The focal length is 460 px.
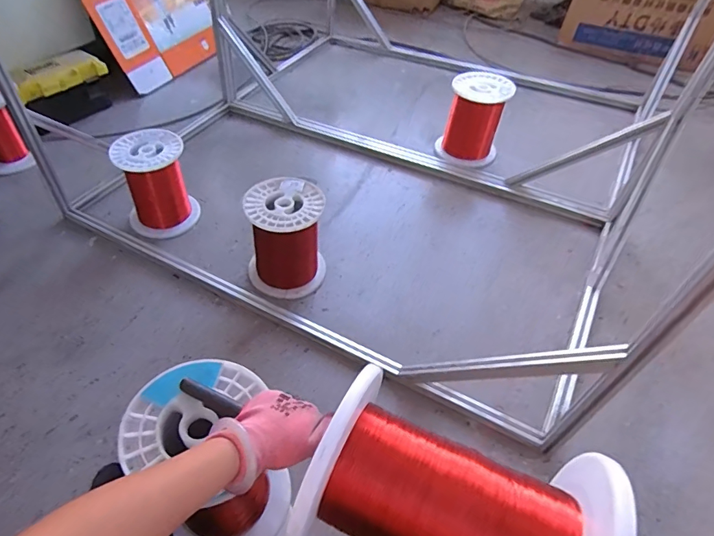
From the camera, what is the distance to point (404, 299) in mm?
1243

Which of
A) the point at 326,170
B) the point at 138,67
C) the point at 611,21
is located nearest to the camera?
the point at 326,170

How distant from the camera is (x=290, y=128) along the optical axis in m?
1.74

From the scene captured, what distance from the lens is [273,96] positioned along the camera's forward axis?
1.80 metres

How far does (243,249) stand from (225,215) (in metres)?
0.18

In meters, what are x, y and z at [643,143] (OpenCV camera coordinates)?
(0.879, -0.380, 1.590)

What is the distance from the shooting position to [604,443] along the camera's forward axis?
0.97 meters

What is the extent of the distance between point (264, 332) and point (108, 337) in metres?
0.39

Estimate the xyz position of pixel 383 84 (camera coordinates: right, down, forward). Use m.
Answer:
(0.101, -0.776, 2.055)

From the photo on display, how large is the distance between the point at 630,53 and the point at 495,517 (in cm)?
252.8

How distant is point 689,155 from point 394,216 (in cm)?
145.0

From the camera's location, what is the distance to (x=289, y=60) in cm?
214.4

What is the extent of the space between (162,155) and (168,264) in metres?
0.29

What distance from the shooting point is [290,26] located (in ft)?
7.86

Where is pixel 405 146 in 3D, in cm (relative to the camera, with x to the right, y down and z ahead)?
(16.8, -44.1, 175.5)

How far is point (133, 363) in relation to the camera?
1.01 metres

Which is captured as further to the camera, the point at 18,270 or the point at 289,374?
the point at 18,270

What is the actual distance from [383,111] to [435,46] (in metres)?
0.67

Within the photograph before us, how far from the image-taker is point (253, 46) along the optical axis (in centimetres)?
195.8

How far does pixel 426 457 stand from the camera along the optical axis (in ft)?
1.34

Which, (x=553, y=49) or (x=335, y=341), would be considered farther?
(x=553, y=49)

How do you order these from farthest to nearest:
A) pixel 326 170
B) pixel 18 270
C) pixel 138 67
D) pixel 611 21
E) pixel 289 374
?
pixel 611 21 → pixel 138 67 → pixel 326 170 → pixel 18 270 → pixel 289 374
